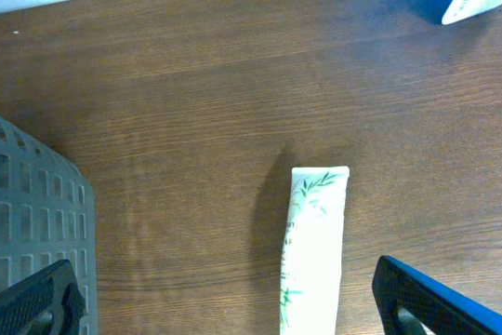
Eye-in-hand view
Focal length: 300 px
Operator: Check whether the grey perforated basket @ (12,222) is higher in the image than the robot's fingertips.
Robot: yes
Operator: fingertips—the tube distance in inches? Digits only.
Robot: 8.8
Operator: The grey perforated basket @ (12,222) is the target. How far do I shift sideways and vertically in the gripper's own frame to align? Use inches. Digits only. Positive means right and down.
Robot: [-6.0, 2.2]
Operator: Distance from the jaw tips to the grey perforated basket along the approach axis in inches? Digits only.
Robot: 4.0
